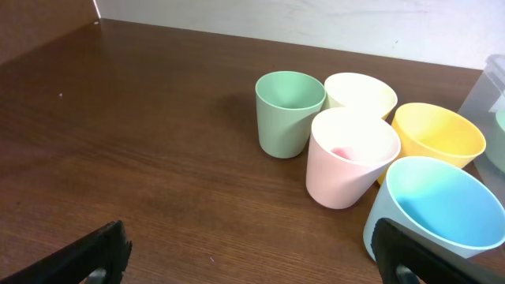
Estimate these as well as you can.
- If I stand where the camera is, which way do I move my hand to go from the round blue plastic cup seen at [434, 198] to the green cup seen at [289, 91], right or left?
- left
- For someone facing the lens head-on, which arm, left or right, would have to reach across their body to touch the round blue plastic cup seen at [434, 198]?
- right
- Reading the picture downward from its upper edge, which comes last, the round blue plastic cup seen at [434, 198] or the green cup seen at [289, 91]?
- the round blue plastic cup
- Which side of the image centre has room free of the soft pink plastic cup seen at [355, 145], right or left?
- left
